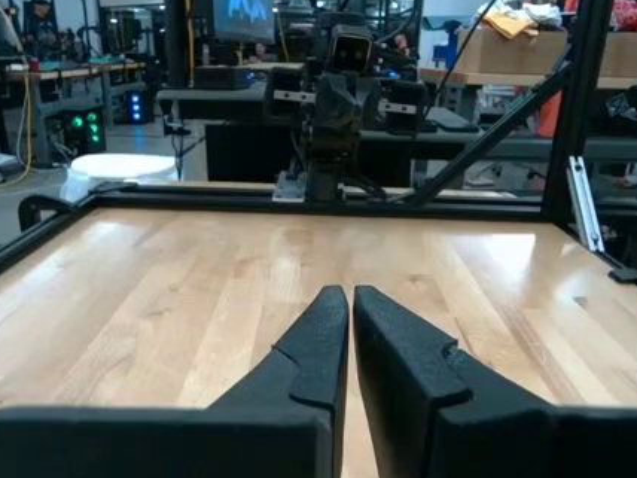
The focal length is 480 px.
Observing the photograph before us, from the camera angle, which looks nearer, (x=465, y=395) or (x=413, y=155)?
(x=465, y=395)

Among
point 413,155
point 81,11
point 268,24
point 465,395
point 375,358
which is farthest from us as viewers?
point 81,11

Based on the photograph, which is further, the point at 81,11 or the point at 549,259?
the point at 81,11

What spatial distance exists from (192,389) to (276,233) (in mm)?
339

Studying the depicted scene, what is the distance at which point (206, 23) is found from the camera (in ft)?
3.306

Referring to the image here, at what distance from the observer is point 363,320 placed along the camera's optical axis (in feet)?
0.314

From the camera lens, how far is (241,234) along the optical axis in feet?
2.179

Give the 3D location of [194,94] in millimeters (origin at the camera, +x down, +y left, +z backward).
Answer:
(-330, 286, -1091)

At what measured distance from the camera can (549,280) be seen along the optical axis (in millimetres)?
557

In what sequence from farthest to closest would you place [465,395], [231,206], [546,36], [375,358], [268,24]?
[546,36]
[268,24]
[231,206]
[375,358]
[465,395]

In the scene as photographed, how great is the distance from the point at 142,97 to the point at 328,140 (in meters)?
5.292

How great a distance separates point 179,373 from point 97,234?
13.69 inches

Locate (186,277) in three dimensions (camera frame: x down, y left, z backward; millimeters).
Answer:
(43, 148, -535)

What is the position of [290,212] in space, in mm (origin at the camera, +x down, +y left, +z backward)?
(-42, 44, -754)

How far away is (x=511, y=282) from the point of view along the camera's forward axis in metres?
0.550

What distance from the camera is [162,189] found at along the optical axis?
31.48 inches

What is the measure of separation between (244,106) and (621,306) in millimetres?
834

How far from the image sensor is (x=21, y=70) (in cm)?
390.5

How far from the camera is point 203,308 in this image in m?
0.473

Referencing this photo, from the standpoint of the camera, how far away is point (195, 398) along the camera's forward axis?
1.153 ft

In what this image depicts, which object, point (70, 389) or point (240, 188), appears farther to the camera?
point (240, 188)

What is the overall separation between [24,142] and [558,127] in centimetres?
463.9
